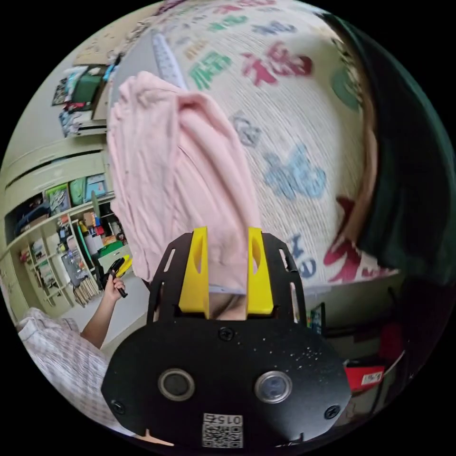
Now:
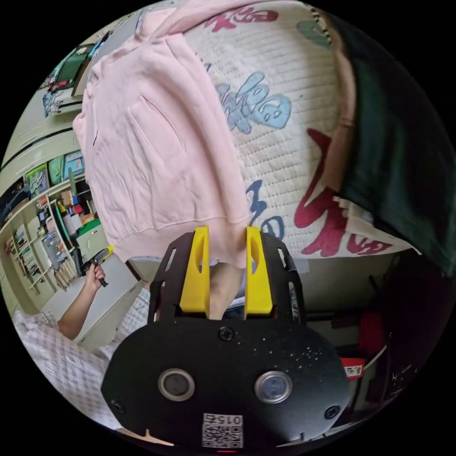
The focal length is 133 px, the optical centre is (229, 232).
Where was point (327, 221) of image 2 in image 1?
[347, 259]
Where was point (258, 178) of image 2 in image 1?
[297, 232]
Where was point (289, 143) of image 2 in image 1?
[322, 207]
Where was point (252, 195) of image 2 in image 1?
[293, 245]
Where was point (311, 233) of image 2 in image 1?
[335, 268]
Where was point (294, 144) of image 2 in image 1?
[326, 208]
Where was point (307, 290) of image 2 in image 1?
[329, 308]
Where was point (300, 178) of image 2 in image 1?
[329, 232]
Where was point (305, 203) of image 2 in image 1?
[331, 249]
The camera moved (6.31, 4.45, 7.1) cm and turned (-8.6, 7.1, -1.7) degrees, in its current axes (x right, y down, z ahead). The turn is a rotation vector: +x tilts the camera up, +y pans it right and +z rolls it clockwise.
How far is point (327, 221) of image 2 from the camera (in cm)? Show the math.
Match in image 1: (347, 259)
Lens distortion: too large to triangulate
Depth ≈ 16.3 cm
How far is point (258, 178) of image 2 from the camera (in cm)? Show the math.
Match in image 1: (297, 232)
Lens distortion: too large to triangulate
Depth ≈ 17.8 cm
